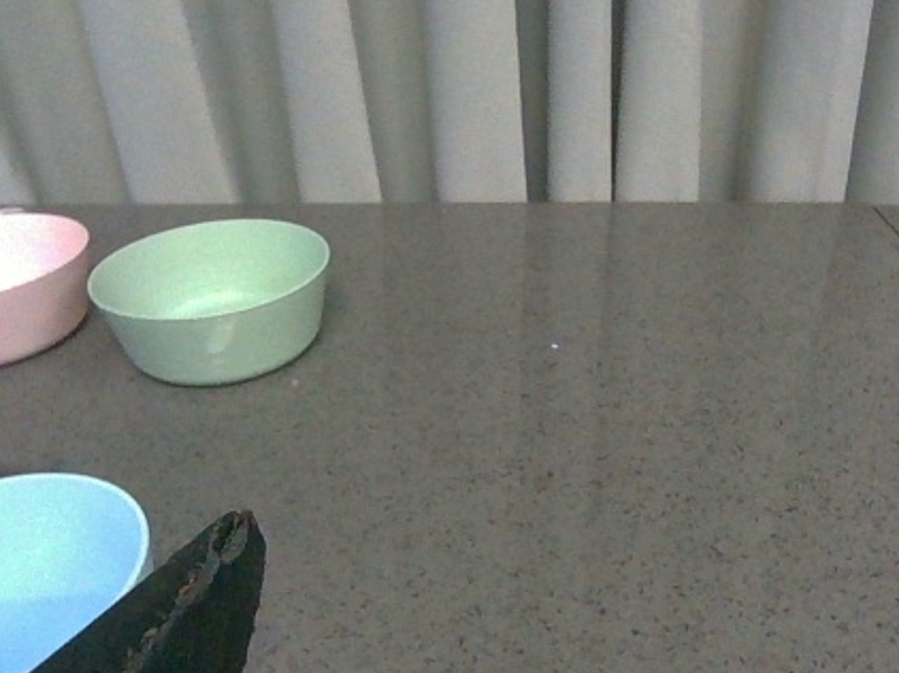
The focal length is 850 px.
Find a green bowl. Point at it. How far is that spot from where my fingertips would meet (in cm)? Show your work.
Where the fingertips would meet: at (579, 528), depth ≈ 10.0 cm
Green bowl: at (182, 333), depth ≈ 38.4 cm
Forward = object depth - fingertip depth = 38.4 - 10.0 = 28.4 cm
Right of the fingertips ≈ -15.8 cm
Down from the fingertips ≈ -2.5 cm
Straight-line distance = √(forward² + right² + down²) = √(28.4² + (-15.8)² + (-2.5)²) = 32.6 cm
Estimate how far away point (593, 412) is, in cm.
39.2
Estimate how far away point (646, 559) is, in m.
0.310
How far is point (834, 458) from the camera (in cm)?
36.1
